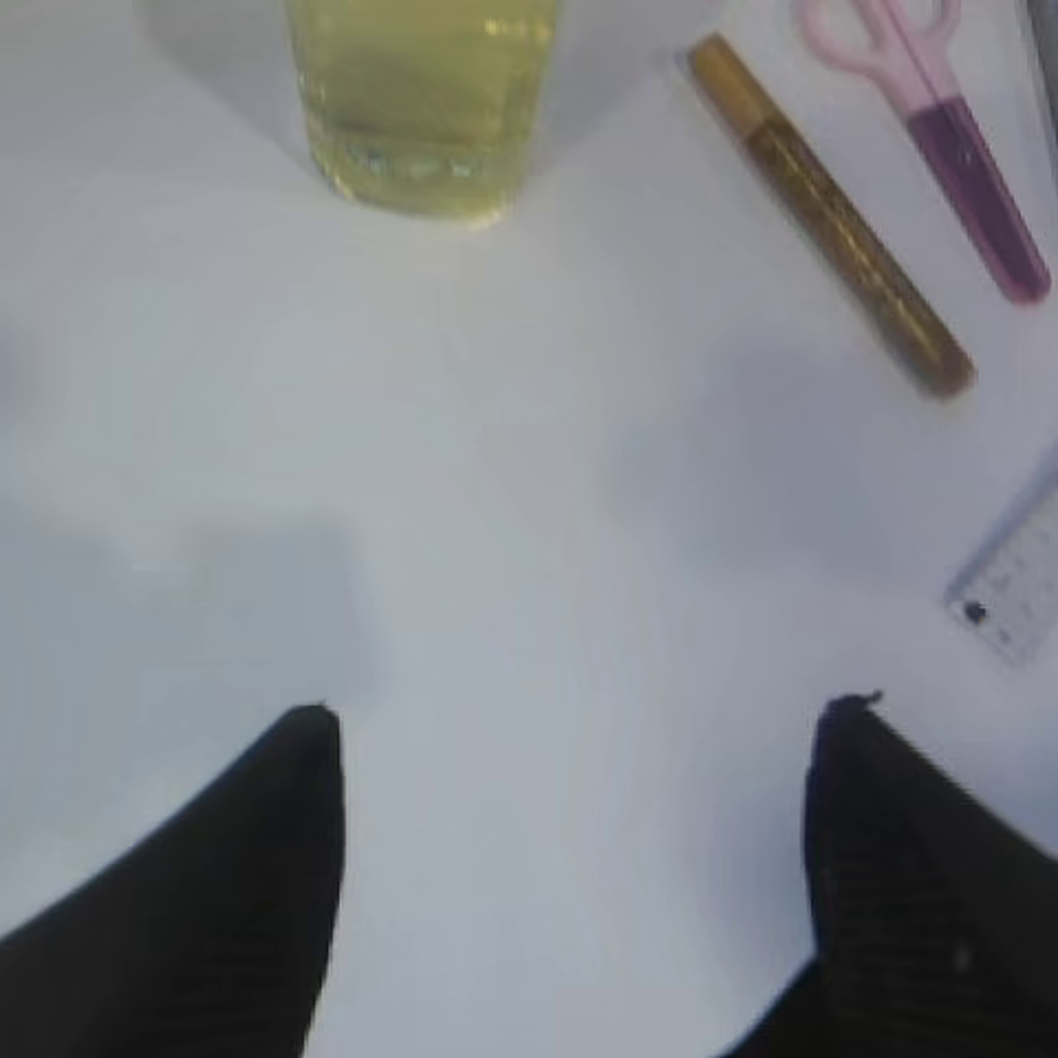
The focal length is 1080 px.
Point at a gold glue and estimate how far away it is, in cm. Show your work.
Location: (827, 212)
Edge pixels: (698, 47), (959, 391)
Size in the image = sqrt((959 - 698)**2 + (391 - 47)**2) = 432 px
Real size ~ 12.6 cm
Depth = focal length * real size / size in the image = 1080 * 12.6 / 432 = 31.5 cm
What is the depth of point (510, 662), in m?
0.289
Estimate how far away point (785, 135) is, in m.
0.316
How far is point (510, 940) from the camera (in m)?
0.278
